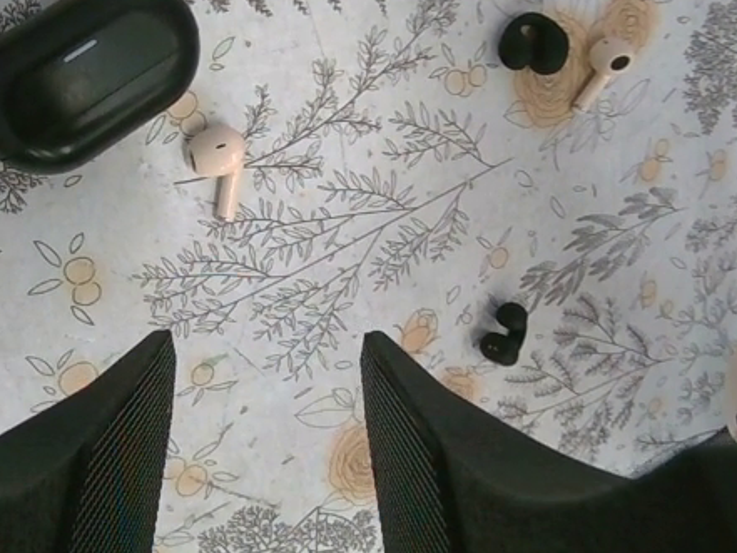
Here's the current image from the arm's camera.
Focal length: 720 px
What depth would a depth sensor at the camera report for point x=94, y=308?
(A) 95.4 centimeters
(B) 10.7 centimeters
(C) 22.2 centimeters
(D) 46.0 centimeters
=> (C)
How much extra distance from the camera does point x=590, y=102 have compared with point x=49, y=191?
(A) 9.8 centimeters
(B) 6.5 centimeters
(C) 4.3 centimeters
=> (A)
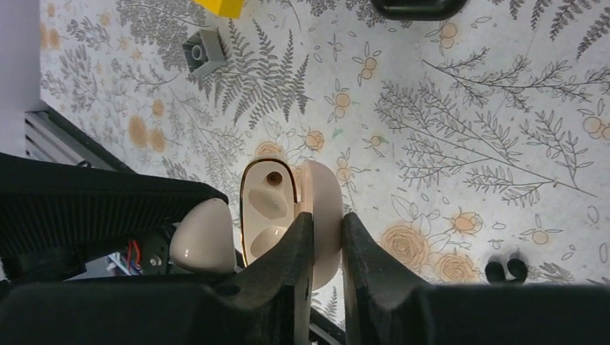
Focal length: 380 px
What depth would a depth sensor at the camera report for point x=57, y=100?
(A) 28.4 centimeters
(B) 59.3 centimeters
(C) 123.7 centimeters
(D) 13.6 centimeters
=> (B)
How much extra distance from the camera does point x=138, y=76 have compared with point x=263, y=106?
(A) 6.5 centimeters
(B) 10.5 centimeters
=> (B)
